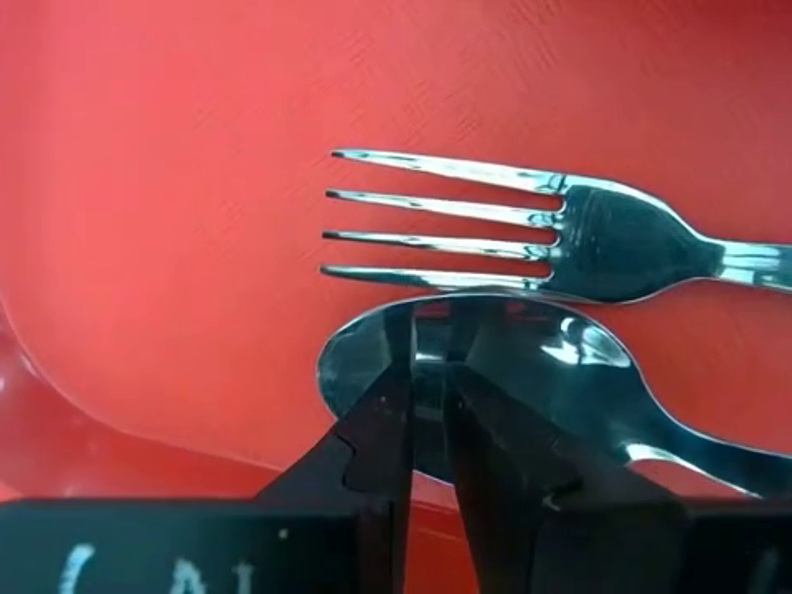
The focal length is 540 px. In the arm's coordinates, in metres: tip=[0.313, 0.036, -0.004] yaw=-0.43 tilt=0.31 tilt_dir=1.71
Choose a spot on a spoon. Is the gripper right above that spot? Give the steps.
Spoon: at (525, 340)
Spot straight below the gripper: (432, 384)
Error right in the picture ~ 0.019 m
Error up in the picture ~ 0.011 m
Picture right, in the arm's axes = (cos(yaw), sin(yaw)) = (cos(-0.43), sin(-0.43)) = (0.909, -0.417)
Picture up, in the arm's axes = (-sin(yaw), cos(yaw)) = (0.417, 0.909)
Move = error right * picture right + error up * picture up = 0.019 * (0.909, -0.417) + 0.011 * (0.417, 0.909) = (0.022, 0.002) m
Target = tip + move = (0.313, 0.036) + (0.022, 0.002) = (0.335, 0.038) m
Length of the move = sqrt(0.022**2 + 0.002**2) = 0.022 m
Lined up (within 0.02 m)? 0.022 >= 0.02, so no
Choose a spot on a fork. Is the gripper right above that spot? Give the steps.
Fork: at (627, 249)
Spot straight below the gripper: (432, 384)
Error right in the picture ~ 0.038 m
Error up in the picture ~ 0.030 m
Picture right, in the arm's axes = (cos(yaw), sin(yaw)) = (cos(-0.43), sin(-0.43)) = (0.909, -0.417)
Picture up, in the arm's axes = (-sin(yaw), cos(yaw)) = (0.417, 0.909)
Move = error right * picture right + error up * picture up = 0.038 * (0.909, -0.417) + 0.030 * (0.417, 0.909) = (0.047, 0.011) m
Target = tip + move = (0.313, 0.036) + (0.047, 0.011) = (0.360, 0.047) m
Length of the move = sqrt(0.047**2 + 0.011**2) = 0.048 m
Lined up (within 0.02 m)? 0.048 >= 0.02, so no
